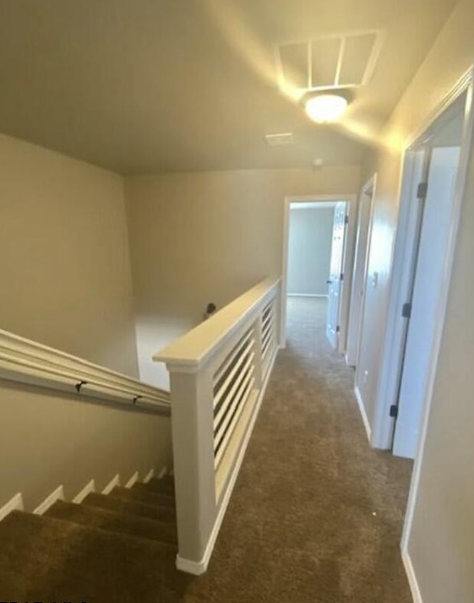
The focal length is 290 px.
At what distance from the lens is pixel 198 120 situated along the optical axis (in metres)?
2.29

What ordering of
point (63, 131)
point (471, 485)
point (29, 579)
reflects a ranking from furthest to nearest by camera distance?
point (63, 131)
point (29, 579)
point (471, 485)

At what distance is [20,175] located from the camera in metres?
2.65

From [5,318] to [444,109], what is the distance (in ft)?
11.1

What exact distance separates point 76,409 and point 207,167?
3.07m

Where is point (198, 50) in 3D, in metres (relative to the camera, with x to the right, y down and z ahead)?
(-0.20, -1.30, 1.46)

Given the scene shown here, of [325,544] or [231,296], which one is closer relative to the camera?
[325,544]

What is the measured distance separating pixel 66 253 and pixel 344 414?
130 inches

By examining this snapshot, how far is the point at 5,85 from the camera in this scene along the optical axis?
1.79m

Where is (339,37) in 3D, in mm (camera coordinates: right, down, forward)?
(494, -1271, 1340)

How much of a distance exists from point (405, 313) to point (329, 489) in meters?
1.21

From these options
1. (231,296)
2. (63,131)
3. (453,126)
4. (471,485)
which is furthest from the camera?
(231,296)

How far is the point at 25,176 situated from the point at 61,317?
1414mm

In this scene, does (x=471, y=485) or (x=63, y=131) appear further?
(x=63, y=131)

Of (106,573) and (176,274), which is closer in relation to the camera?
(106,573)

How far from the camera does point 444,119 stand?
4.14 ft

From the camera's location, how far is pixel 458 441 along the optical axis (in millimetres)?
934

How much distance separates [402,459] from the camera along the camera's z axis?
2.00 meters

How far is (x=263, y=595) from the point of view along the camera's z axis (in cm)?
121

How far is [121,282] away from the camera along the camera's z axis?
13.8 ft

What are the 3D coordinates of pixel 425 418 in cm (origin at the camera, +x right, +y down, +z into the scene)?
(82, 51, 122)

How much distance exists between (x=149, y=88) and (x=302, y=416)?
2.70m

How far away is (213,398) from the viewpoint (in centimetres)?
136
